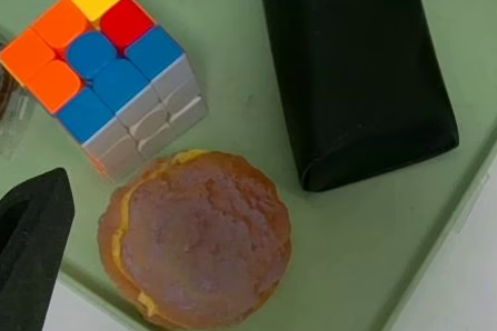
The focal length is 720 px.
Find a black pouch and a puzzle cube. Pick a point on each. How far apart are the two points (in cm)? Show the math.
Black pouch: pixel (368, 110), depth ≈ 29.5 cm
Puzzle cube: pixel (96, 60), depth ≈ 28.6 cm
Difference across the image ≈ 11.1 cm
Depth difference = 29.5 - 28.6 = 0.9 cm
Distance = √(difference across the image² + depth difference²) = √(11.1² + 0.9²) = 11.1 cm
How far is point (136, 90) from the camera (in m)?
0.28
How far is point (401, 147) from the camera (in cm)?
30.6
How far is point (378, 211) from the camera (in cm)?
32.0
